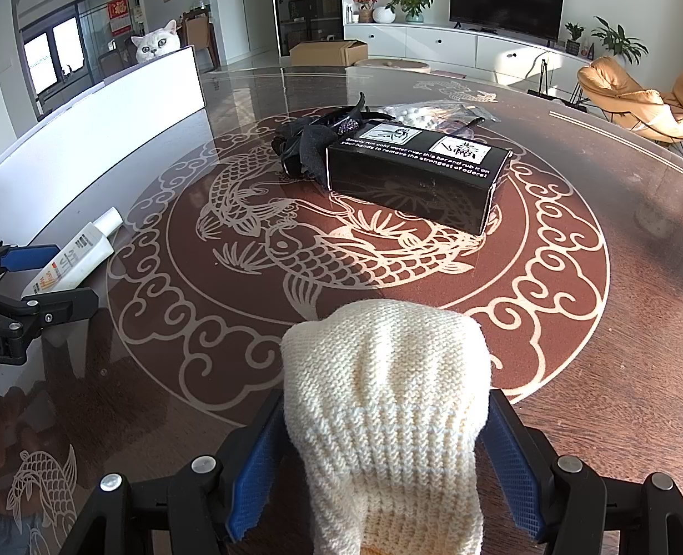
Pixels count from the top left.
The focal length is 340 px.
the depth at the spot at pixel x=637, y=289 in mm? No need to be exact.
143 mm.
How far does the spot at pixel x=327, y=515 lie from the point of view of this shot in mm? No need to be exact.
77 mm.
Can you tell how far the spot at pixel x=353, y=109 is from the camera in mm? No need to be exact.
225 mm.
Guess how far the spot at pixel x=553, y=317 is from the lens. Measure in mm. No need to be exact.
138 mm.
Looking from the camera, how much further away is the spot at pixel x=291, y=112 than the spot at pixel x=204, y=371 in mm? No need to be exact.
213 mm.
